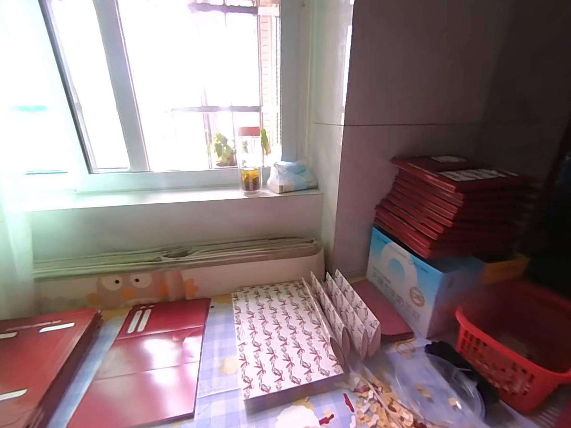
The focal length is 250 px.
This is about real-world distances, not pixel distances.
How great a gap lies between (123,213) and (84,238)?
11.1cm

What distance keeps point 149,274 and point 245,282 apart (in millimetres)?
230

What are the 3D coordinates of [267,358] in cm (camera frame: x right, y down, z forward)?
(-3.4, 26.6, 45.9)

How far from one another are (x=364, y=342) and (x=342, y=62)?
1.890 feet

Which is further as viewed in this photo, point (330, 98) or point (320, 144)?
point (320, 144)

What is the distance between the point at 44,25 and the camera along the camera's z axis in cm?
56.9

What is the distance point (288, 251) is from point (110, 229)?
492 mm

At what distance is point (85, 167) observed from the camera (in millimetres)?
690

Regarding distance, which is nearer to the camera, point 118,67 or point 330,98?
point 330,98

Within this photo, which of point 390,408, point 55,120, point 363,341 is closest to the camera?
point 390,408

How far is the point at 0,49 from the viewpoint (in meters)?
0.473

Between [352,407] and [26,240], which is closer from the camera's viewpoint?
[352,407]

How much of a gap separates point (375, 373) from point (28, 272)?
2.407 feet

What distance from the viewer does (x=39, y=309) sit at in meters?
0.561

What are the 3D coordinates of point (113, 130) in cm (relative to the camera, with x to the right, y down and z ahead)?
(-52.2, -25.5, 75.8)

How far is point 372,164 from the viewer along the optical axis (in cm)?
64.3

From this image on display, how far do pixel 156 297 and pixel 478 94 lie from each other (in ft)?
3.064

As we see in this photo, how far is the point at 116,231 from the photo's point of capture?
2.288 ft

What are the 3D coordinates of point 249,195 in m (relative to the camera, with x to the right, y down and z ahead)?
(-0.102, -0.052, 0.705)

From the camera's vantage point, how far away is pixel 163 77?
2.907 ft

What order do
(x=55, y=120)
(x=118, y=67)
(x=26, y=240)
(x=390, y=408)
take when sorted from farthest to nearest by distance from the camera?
(x=118, y=67) → (x=55, y=120) → (x=26, y=240) → (x=390, y=408)

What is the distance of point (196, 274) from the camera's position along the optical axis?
628mm

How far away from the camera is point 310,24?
672 millimetres
